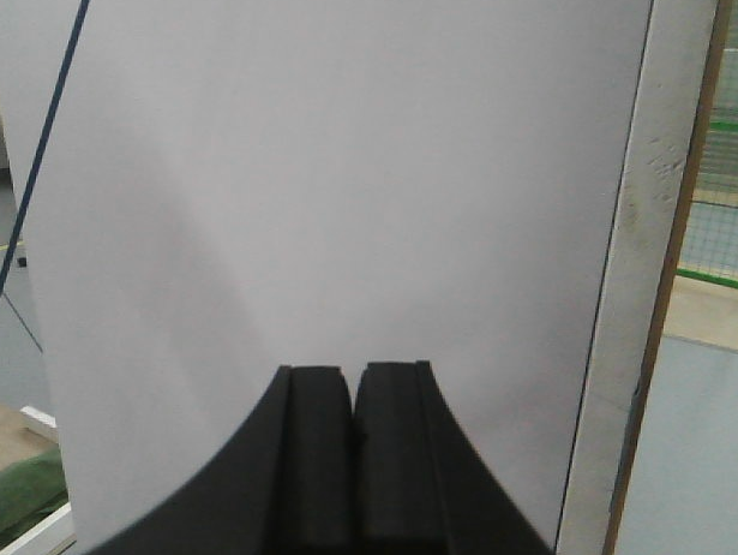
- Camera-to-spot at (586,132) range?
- Around 38.3 centimetres
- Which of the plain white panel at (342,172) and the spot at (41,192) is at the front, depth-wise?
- The plain white panel at (342,172)
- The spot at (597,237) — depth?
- Around 40.1 centimetres
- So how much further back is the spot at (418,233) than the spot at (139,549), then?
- Around 39.0 centimetres
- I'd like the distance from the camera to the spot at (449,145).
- Around 42.3 centimetres
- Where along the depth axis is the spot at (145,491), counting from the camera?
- Around 73.0 centimetres
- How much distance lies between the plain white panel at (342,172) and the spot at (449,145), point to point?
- Around 9.0 centimetres
